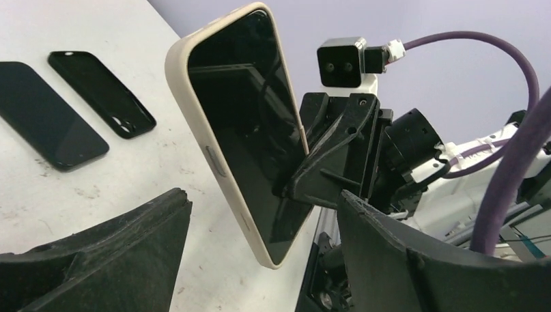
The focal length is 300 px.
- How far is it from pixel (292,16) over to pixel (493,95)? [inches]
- 20.1 inches
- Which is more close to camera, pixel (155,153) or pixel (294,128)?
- Pixel (294,128)
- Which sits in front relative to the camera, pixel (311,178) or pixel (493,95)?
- Pixel (311,178)
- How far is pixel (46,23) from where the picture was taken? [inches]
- 16.8 inches
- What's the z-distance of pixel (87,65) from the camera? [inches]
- 16.7 inches
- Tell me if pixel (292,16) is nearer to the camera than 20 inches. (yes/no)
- No
